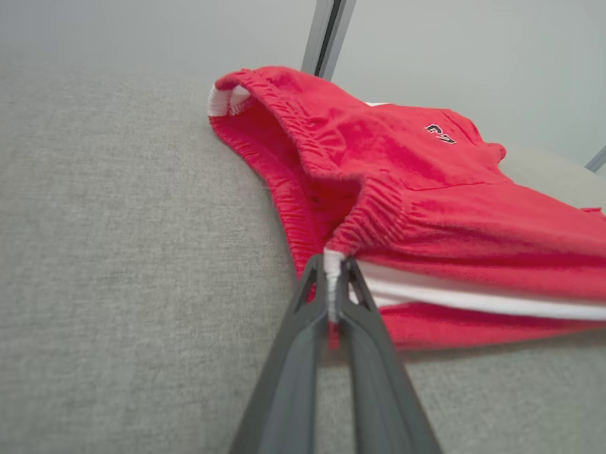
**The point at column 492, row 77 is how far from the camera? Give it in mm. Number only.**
703

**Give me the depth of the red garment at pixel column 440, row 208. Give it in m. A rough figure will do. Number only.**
0.12

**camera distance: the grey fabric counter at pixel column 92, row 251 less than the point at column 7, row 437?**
No.

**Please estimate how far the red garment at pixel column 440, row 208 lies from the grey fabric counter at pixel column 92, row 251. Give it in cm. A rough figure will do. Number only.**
14

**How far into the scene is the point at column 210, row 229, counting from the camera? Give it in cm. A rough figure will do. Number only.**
16

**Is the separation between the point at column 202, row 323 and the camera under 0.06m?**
No.

